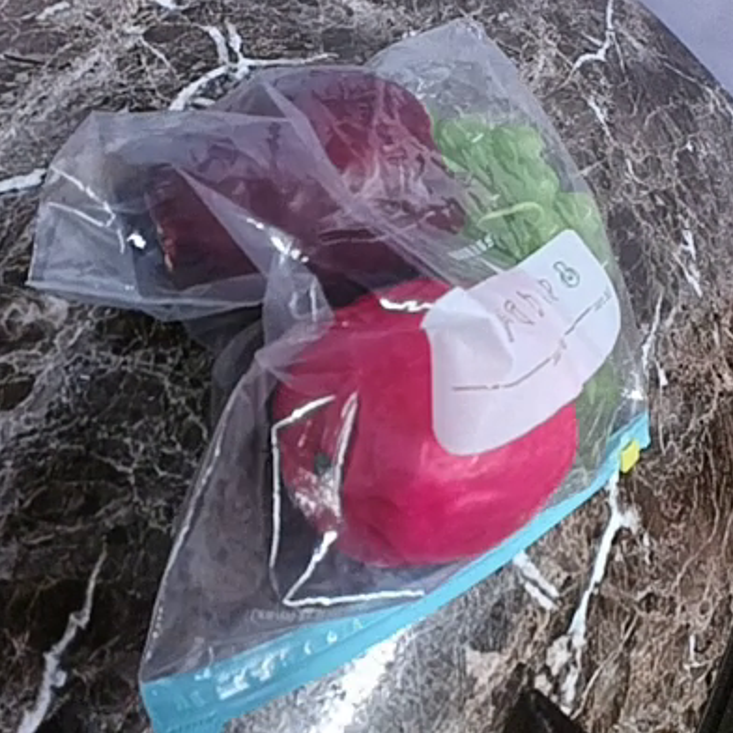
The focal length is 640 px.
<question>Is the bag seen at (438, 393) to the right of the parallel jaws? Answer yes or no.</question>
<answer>Yes</answer>
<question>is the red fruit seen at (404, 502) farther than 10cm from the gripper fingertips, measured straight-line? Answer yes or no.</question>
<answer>No</answer>
